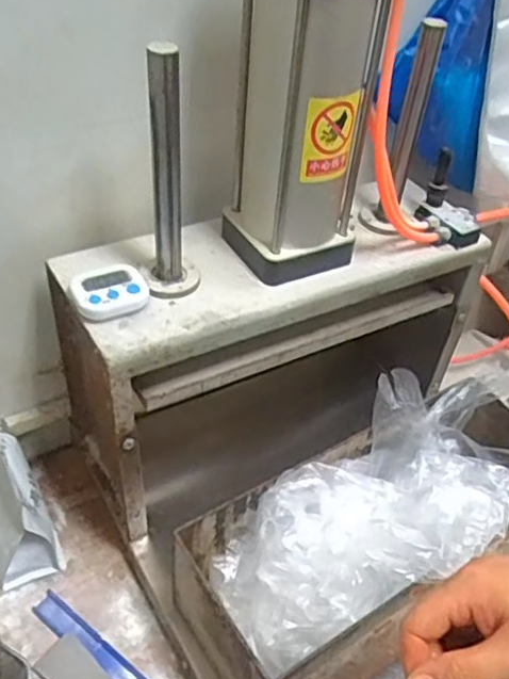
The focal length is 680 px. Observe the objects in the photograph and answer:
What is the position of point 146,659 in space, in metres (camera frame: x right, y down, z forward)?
(-0.118, 0.351, 0.739)

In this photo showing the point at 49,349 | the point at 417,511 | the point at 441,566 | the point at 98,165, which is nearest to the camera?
the point at 441,566

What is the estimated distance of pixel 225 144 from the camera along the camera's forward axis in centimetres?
77.2

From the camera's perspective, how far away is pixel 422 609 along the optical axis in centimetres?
38.5

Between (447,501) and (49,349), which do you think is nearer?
(447,501)

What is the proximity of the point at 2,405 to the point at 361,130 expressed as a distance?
54.4cm

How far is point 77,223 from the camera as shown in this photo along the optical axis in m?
0.753

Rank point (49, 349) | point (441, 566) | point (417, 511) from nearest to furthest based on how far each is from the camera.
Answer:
point (441, 566) → point (417, 511) → point (49, 349)

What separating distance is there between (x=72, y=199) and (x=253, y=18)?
0.271m

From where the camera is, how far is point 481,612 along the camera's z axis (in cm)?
37.0

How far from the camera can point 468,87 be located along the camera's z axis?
831 mm

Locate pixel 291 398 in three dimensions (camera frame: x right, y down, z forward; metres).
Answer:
(0.055, 0.087, 0.997)

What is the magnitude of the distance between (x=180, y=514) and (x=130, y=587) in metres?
0.102

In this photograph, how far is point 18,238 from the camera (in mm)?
747

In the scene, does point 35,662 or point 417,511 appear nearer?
point 417,511

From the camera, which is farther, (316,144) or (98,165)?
(98,165)

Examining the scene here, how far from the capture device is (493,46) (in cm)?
79.5

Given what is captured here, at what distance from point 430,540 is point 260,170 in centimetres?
39.5

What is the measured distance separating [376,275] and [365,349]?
0.960 feet

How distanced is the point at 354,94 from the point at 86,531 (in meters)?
0.606

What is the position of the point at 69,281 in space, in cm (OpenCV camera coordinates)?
(-18.0, -5.6, 67.2)

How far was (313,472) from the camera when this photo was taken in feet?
2.303

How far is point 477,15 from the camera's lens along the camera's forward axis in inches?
30.47
